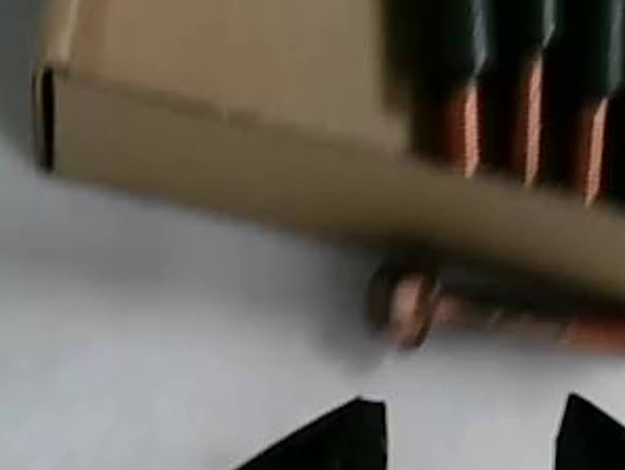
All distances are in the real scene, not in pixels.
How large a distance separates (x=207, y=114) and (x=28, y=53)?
0.06 metres

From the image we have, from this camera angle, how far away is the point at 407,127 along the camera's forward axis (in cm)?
22.3

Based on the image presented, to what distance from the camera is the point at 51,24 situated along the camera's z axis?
0.16 meters

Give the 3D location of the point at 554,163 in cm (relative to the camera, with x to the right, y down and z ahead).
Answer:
(5.9, -1.8, 22.9)

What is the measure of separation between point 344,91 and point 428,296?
5.4 cm

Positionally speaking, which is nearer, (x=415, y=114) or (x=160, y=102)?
(x=160, y=102)

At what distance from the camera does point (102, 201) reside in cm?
20.5

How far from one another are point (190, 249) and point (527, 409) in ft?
0.27

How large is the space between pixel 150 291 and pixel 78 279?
0.046 ft

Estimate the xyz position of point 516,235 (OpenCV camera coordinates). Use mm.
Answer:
(42, 0, 194)

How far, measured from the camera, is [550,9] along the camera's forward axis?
8.88 inches

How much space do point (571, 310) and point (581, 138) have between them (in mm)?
43

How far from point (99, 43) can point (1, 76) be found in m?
0.02

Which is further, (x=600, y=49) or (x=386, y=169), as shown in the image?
(x=600, y=49)

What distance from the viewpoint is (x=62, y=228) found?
0.20m

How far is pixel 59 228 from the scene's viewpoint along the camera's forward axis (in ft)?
0.66

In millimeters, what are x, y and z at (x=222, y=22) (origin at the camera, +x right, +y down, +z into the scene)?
(-20, -47, 221)

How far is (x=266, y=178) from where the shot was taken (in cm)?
18.6

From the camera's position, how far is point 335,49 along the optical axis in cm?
22.4

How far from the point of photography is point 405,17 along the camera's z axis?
0.758 feet
